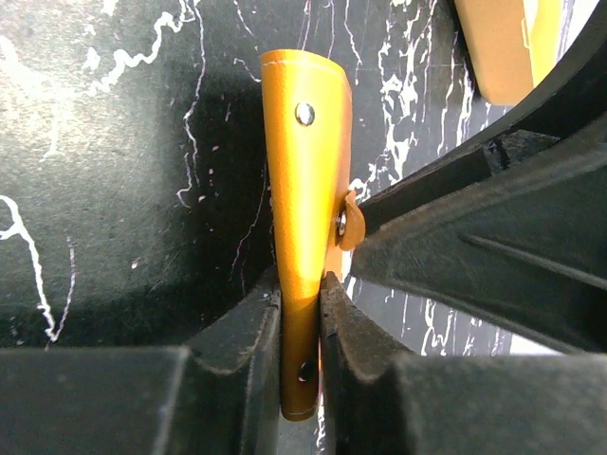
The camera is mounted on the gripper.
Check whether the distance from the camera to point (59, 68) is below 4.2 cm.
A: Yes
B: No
B
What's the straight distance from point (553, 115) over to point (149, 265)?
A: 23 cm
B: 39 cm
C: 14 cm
C
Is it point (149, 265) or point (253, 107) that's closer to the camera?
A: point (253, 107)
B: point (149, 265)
B
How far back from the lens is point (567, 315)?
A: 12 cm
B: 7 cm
A
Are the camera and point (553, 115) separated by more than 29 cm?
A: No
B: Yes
A
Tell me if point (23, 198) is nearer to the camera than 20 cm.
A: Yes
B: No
A
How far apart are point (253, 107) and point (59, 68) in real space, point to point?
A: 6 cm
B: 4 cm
A
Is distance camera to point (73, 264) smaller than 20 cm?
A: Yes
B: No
A
